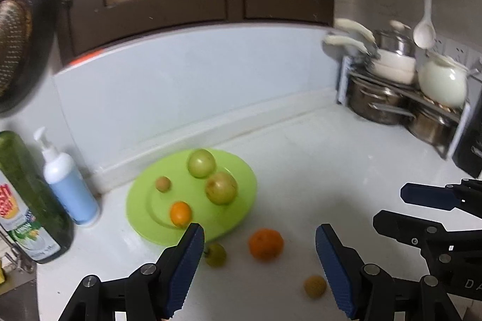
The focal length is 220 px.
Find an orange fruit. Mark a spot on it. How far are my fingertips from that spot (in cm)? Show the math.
Where the fingertips would meet: at (259, 228), depth ≈ 13.1 cm
Orange fruit: at (265, 243), depth ≈ 24.2 cm
Forward = object depth - fingertip depth = 24.2 - 13.1 = 11.1 cm
Right of the fingertips ≈ 0.7 cm
Down from the fingertips ≈ 4.8 cm
Total distance = √(forward² + right² + down²) = √(11.1² + 0.7² + 4.8²) = 12.1 cm
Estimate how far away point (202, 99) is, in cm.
40.9
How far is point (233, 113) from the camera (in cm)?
47.0
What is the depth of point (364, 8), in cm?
50.2
